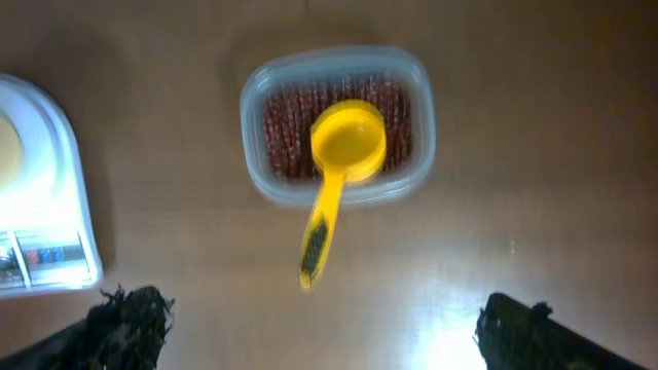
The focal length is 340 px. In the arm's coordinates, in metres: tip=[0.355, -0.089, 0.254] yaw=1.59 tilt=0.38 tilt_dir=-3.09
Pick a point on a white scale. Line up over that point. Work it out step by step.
White scale: at (48, 252)
Going straight down, the gripper lands at: (329, 217)
Gap right in the picture: about -0.298 m
Gap up in the picture: about -0.052 m
Picture right, in the arm's axes = (cos(yaw), sin(yaw)) = (cos(1.59), sin(1.59)) = (-0.019, 1.000)
Picture up, in the arm's axes = (-sin(yaw), cos(yaw)) = (-1.000, -0.019)
Move = gap right * picture right + gap up * picture up = -0.298 * (-0.019, 1.000) + (-0.052) * (-1.000, -0.019) = (0.058, -0.297) m
Goal = tip + move = (0.355, -0.089) + (0.058, -0.297) = (0.413, -0.386) m
Distance to move = sqrt(0.058^2 + (-0.297)^2) = 0.303 m
Lined up already (within 0.02 m)? 0.303 >= 0.02, so no
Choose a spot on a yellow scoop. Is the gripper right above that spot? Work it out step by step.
Yellow scoop: at (348, 137)
Going straight down, the gripper lands at: (329, 217)
Gap right in the picture: about 0.015 m
Gap up in the picture: about 0.068 m
Picture right, in the arm's axes = (cos(yaw), sin(yaw)) = (cos(1.59), sin(1.59)) = (-0.019, 1.000)
Picture up, in the arm's axes = (-sin(yaw), cos(yaw)) = (-1.000, -0.019)
Move = gap right * picture right + gap up * picture up = 0.015 * (-0.019, 1.000) + 0.068 * (-1.000, -0.019) = (-0.068, 0.014) m
Goal = tip + move = (0.355, -0.089) + (-0.068, 0.014) = (0.287, -0.075) m
Distance to move = sqrt((-0.068)^2 + 0.014^2) = 0.069 m
Lined up (within 0.02 m)? 0.069 >= 0.02, so no
